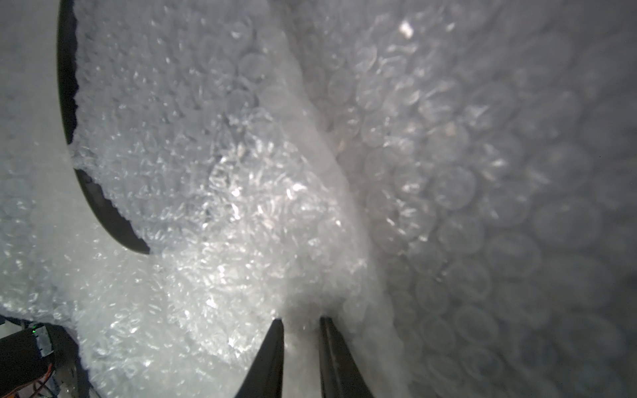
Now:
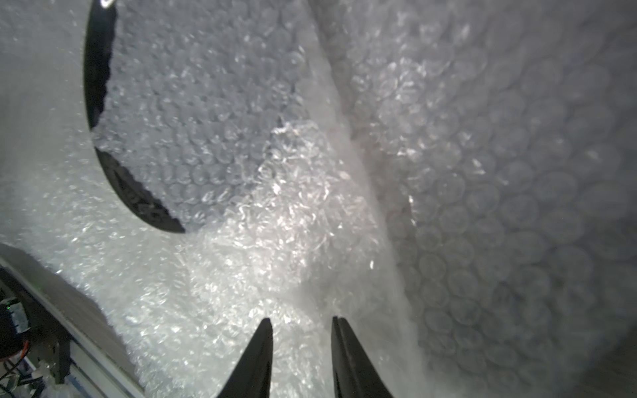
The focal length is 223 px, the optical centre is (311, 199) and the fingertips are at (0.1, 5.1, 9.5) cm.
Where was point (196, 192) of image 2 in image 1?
[155, 208]
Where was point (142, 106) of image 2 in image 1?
[104, 116]
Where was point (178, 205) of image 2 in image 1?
[141, 224]
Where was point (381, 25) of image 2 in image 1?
out of view
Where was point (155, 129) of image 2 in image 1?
[115, 140]
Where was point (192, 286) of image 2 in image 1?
[170, 311]
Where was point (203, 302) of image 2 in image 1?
[180, 330]
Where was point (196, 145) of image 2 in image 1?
[151, 153]
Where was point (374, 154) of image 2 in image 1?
[355, 148]
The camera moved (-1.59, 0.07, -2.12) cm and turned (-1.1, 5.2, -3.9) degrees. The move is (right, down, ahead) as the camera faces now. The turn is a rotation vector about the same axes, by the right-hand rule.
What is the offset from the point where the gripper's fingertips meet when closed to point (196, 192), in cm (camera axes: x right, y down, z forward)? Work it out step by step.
Same point in image 1: (155, 208)
Lens distortion: small
With the camera's turn undone = (155, 208) rotated by (1.1, -5.2, 3.9) degrees = (123, 192)
Parallax in x = 123 − 196 = -73 px
Pixels from centre = 123 − 311 = -188 px
Depth = (focal length × move right − pixels from centre × move ahead) ÷ parallax = (223 × (-1.59) − (-188) × (-2.12)) ÷ (-73) = (-354.57 − 398.56) ÷ (-73) = -753.13 ÷ (-73) = 10.3 cm
Right of the camera = (x − centre x) × depth ÷ focal length = (196 − 311) × 10.3 ÷ 223 = -5.3 cm
Down from the camera = (y − centre y) × depth ÷ focal length = (192 − 199) × 10.3 ÷ 223 = -0.3 cm
Offset = (right, down, depth) − fingertips = (-5.3, -0.3, 10.3) − (0.1, 5.1, 9.5) = (-5.4, -5.4, 0.8) cm
If I closed now, would that point be between the fingertips? no
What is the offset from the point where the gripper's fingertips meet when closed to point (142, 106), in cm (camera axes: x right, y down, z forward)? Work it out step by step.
Same point in image 1: (104, 116)
Lens distortion: small
With the camera's turn undone = (104, 116) rotated by (1.1, -5.2, 3.9) degrees = (68, 87)
Parallax in x = 68 − 142 = -74 px
Pixels from centre = 68 − 311 = -243 px
Depth = (focal length × move right − pixels from centre × move ahead) ÷ parallax = (223 × (-1.59) − (-243) × (-2.12)) ÷ (-74) = (-354.57 − 515.16) ÷ (-74) = -869.73 ÷ (-74) = 11.8 cm
Right of the camera ≈ -8.9 cm
Down from the camera ≈ -4.6 cm
Offset = (right, down, depth) − fingertips = (-8.9, -4.6, 11.8) − (0.1, 5.1, 9.5) = (-9.0, -9.7, 2.3) cm
If I closed now, would that point be between the fingertips? no
